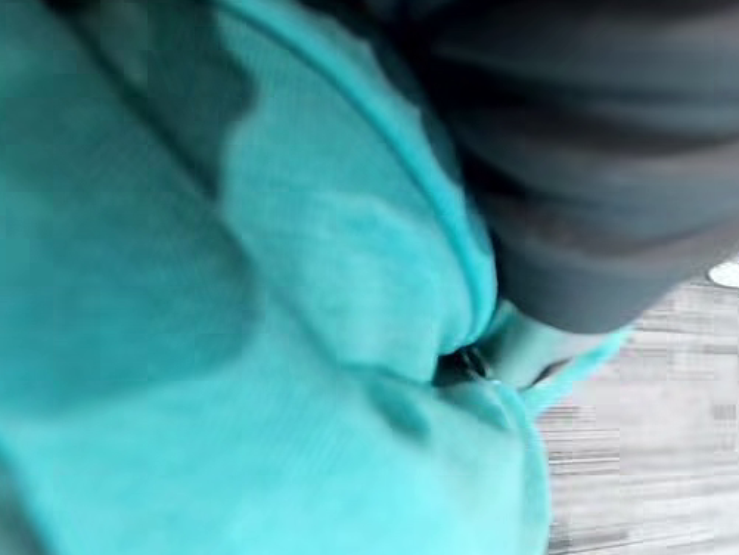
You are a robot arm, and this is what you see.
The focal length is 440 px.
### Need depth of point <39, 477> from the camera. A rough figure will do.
7 cm

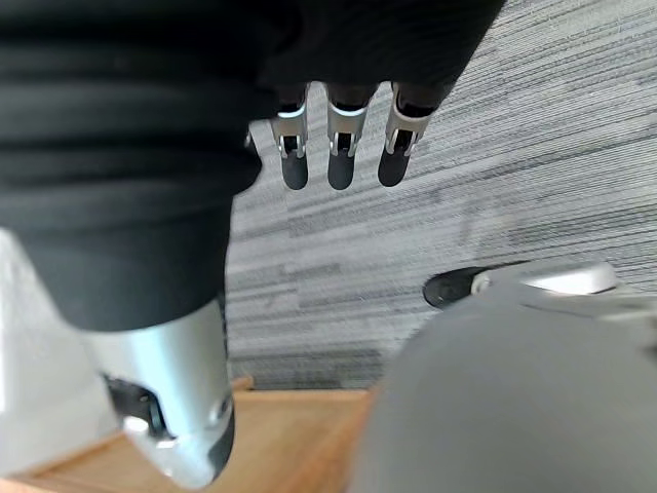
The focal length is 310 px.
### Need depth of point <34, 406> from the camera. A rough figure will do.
51 cm

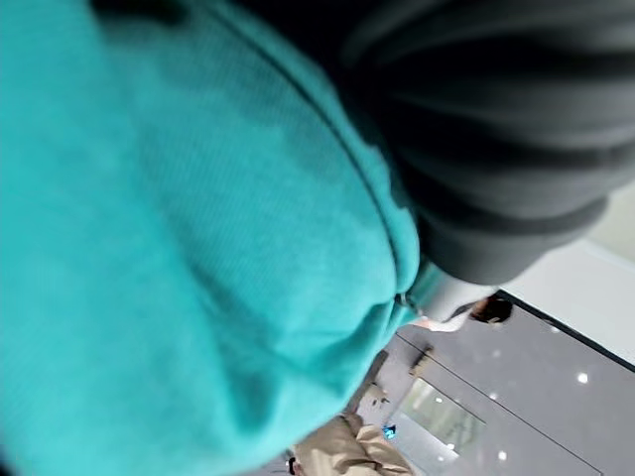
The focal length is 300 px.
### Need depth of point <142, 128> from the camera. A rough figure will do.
6 cm

